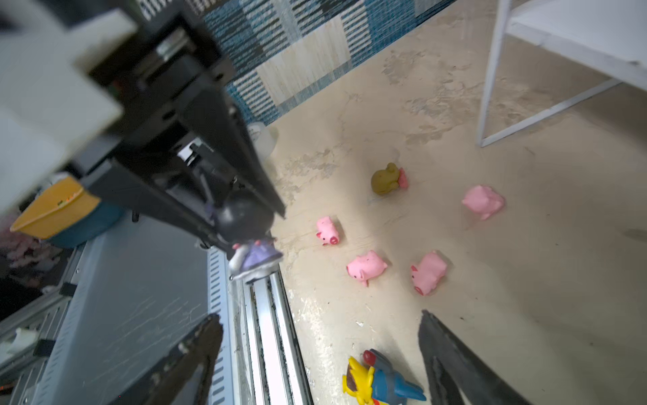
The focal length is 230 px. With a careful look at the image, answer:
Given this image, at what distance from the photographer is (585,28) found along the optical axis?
6.94 inches

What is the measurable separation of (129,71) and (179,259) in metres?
0.45

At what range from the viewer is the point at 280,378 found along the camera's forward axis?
0.921 ft

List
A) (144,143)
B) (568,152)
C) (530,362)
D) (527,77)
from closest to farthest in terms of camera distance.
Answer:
(144,143) → (530,362) → (568,152) → (527,77)

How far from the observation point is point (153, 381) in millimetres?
62

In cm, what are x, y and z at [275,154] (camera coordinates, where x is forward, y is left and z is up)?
(53.4, 10.4, 9.9)

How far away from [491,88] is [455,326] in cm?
25.7

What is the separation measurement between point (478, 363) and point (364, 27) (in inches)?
29.15

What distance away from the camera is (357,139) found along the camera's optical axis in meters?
0.45

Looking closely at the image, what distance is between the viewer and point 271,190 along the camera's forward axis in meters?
0.14

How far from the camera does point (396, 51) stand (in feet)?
1.88

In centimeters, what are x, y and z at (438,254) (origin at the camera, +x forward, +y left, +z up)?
(28.4, -14.8, -6.4)

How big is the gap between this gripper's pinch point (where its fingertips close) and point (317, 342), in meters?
0.22

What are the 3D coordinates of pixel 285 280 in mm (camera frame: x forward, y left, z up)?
(349, 53, -115)

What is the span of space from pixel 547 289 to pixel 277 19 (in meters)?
0.67

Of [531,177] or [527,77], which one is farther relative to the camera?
[527,77]

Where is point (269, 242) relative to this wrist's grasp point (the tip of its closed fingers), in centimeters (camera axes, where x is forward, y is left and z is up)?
(5.4, 3.2, 2.5)

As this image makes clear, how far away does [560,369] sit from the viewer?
0.649 feet

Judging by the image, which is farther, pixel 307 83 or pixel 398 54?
pixel 307 83

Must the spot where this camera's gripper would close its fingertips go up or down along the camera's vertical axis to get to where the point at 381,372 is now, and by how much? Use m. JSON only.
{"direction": "down", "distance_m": 0.105}

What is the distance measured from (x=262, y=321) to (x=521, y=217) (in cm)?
35.9

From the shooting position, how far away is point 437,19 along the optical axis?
0.58 metres

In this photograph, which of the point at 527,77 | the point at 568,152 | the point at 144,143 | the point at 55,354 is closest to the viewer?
the point at 144,143

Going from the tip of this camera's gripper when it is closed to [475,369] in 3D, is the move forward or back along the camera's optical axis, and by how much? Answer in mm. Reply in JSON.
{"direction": "back", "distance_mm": 29}

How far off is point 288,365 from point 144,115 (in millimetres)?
297

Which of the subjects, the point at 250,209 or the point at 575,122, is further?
the point at 575,122

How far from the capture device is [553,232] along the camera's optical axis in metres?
0.25
